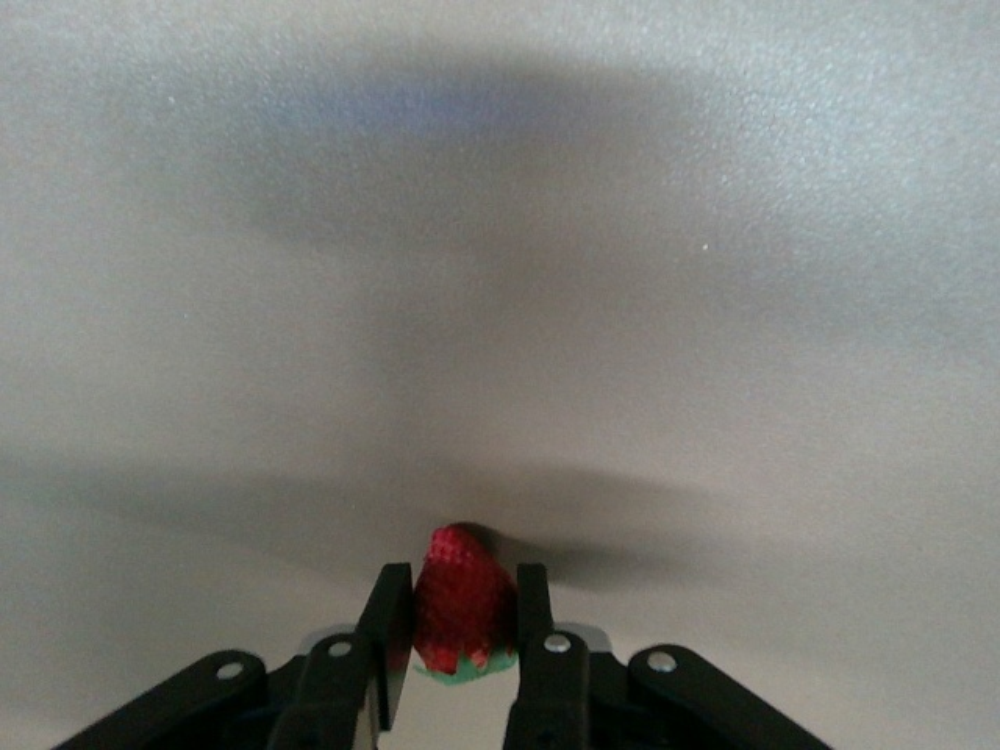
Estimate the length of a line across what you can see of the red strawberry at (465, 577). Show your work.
True span ≈ 3.0 cm
Opposite edges: (465, 530), (465, 655)
Span in pixels = 655 - 530 = 125 px
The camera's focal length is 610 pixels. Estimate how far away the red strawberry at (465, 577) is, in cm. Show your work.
Depth = focal length · true span / span in pixels = 610 · 3.0 / 125 = 14.6 cm
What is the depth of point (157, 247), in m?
0.145
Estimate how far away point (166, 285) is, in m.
0.148
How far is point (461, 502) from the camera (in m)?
0.159
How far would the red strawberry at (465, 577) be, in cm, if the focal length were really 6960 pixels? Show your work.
Depth = focal length · true span / span in pixels = 6960 · 3.0 / 125 = 167.0 cm
